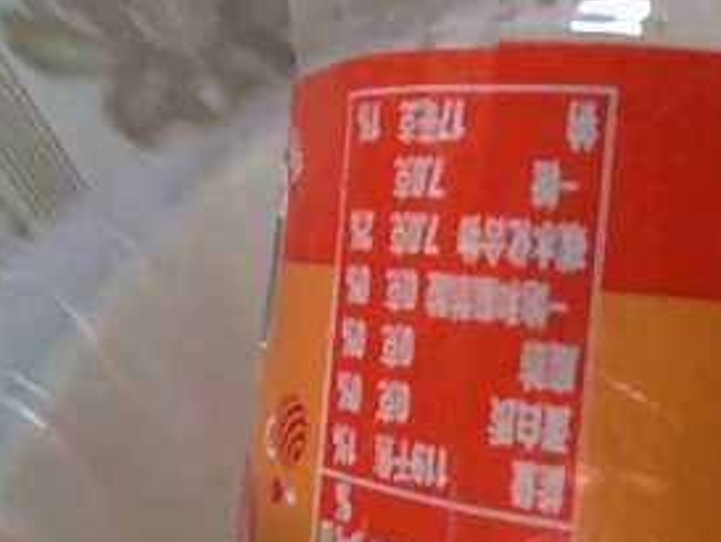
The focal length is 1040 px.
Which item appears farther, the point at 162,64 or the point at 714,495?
the point at 162,64

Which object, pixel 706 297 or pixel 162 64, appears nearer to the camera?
pixel 706 297

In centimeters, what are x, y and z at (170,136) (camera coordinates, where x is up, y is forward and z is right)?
(3.1, 25.3, -4.3)

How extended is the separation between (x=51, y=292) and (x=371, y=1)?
9.27 inches

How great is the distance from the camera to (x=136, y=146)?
254 millimetres

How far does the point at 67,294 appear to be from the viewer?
11.20 inches

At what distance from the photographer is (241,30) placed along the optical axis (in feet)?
0.77

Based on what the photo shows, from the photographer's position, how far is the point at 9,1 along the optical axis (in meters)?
0.22

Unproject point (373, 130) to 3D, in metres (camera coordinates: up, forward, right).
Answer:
(0.008, 0.059, 0.001)

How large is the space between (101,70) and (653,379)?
0.678 feet

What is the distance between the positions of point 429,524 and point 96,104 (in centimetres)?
20.6

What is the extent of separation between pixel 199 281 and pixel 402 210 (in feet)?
0.71

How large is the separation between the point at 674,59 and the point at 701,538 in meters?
0.02

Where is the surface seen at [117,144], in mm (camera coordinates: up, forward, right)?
(29, 253, -55)

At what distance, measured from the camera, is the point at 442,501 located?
0.05 meters

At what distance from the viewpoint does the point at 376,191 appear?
0.190 feet

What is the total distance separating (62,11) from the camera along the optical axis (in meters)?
0.23

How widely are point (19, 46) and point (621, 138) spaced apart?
203mm

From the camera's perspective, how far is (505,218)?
0.05m

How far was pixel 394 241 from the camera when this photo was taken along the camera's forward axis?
0.06 meters

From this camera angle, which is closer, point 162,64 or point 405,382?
point 405,382
